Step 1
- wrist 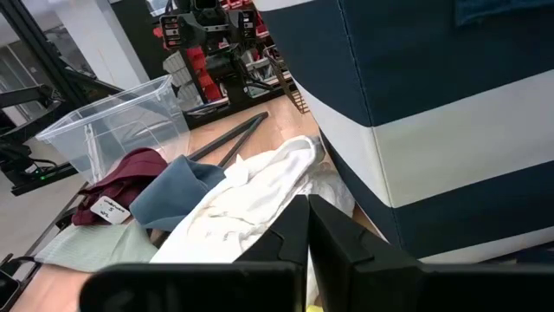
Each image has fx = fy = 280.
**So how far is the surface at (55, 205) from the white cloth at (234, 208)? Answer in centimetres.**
54.3 cm

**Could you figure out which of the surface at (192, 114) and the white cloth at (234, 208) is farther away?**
The surface at (192, 114)

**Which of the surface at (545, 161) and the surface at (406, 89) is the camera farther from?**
The surface at (545, 161)

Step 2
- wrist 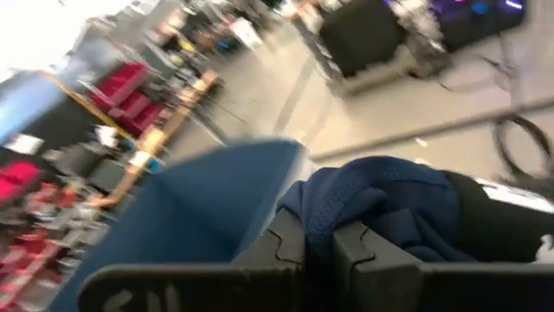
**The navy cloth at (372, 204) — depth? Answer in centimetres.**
8.8 cm

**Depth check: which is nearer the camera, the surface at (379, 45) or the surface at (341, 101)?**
The surface at (379, 45)

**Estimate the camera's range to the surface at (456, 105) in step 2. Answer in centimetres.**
184.8 cm

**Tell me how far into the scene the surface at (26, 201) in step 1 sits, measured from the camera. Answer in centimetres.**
69.6 cm

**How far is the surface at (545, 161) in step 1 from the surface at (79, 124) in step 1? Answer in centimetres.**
63.4 cm

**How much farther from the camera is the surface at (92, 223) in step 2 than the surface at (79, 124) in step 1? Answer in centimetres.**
157.3 cm

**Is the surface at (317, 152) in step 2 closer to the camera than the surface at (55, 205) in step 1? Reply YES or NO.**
NO

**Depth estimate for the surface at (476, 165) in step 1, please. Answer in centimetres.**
16.4 cm

